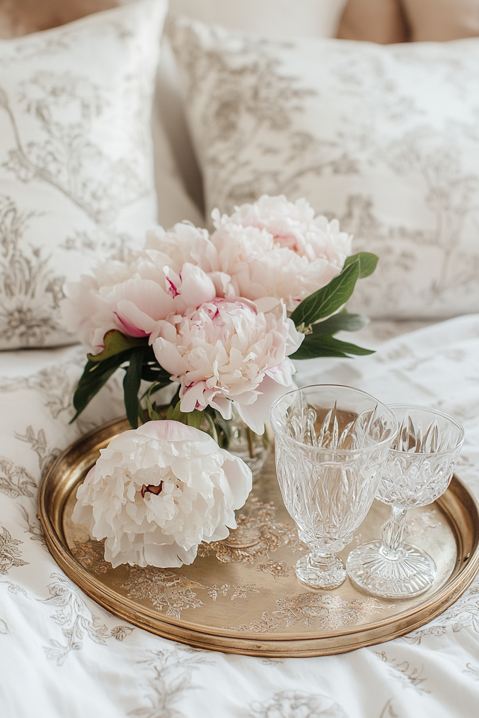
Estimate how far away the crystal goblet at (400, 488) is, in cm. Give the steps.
Endpoints: (433, 409), (382, 596)
Physical span ≈ 16.5 cm
Span in the image = sqrt((433 - 382)^2 + (596 - 409)^2) = 194 px
Focal length ≈ 580 px
Distance = focal length * physical span / span in the image = 580 * 16.5 / 194 = 49.3 cm
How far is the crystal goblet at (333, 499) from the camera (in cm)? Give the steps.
Endpoints: (363, 391), (300, 580)
Physical span ≈ 16.2 cm
Span in the image = sqrt((363 - 300)^2 + (580 - 391)^2) = 199 px
Distance = focal length * physical span / span in the image = 580 * 16.2 / 199 = 47.2 cm
